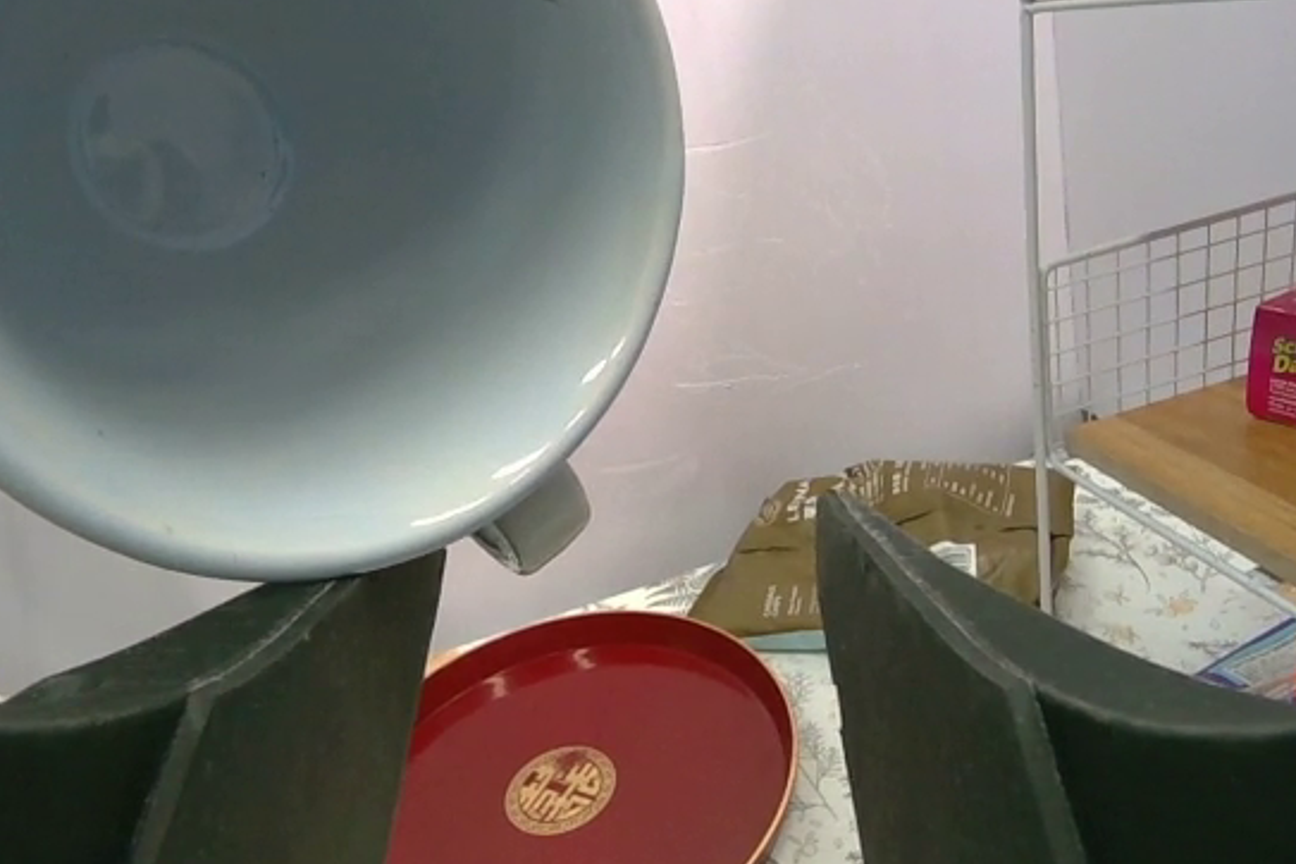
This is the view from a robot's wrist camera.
how wide the gold emblem at <564, 788> is? In inches, please.
Answer:
Maybe 2.7 inches.
Taking depth into account, what's the distance between the gold emblem at <564, 788> and the handle at <531, 535>? In inches, please.
Answer:
roughly 20.1 inches
Which has the larger depth value, the gold emblem at <564, 788> or the handle?
Answer:
the gold emblem
How far into the scene is the mug, counting from the camera? In inches, please.
Answer:
The mug sits about 5.0 inches away.
